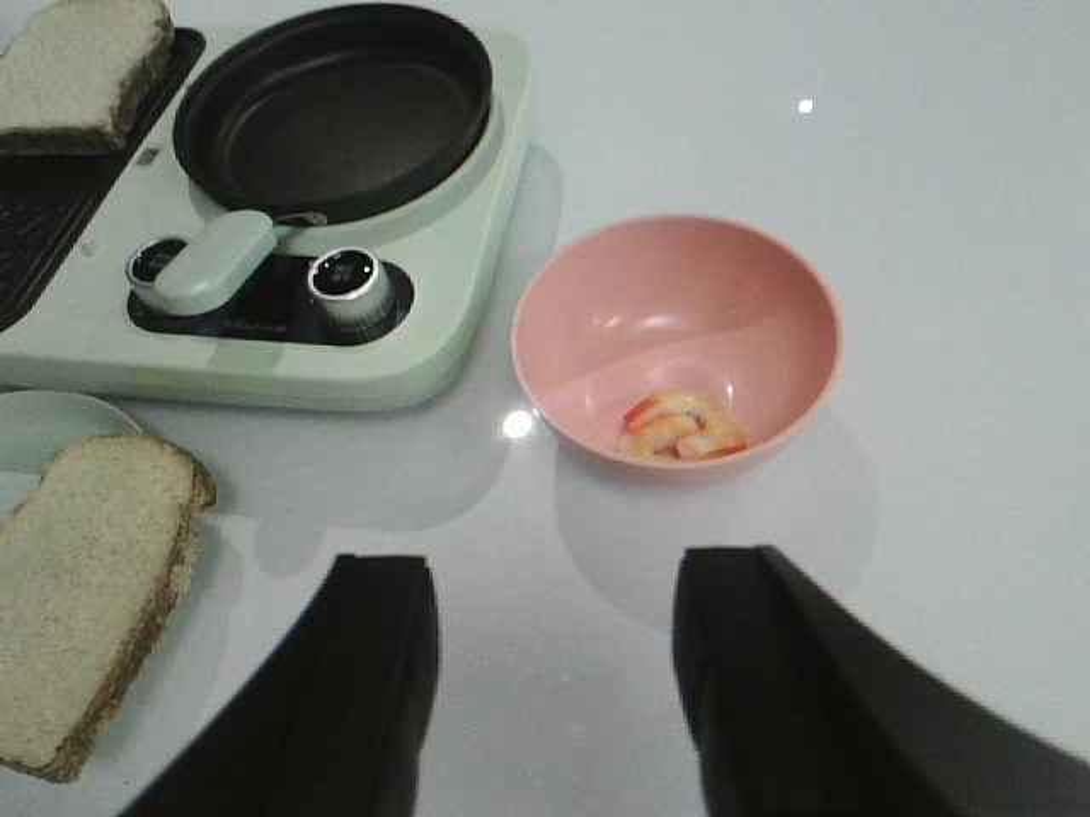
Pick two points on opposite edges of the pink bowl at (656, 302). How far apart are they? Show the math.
Actual span ~ 13.0 cm
Edge pixels: (513, 334), (840, 352)
Apparent span = sqrt((840 - 513)**2 + (352 - 334)**2) = 327 px
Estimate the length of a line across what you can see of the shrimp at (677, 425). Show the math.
Actual span ~ 4.9 cm
Edge pixels: (622, 425), (738, 425)
Apparent span = 738 - 622 = 116 px
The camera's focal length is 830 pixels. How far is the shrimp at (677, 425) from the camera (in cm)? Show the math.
Distance from the camera = focal length * actual span / apparent span = 830 * 4.9 / 116 = 35.1 cm
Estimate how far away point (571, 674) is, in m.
0.324
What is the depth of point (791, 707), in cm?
8.4
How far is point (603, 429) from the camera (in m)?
0.373
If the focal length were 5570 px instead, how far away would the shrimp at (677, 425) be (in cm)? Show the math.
Distance from the camera = focal length * actual span / apparent span = 5570 * 4.9 / 116 = 235.3 cm
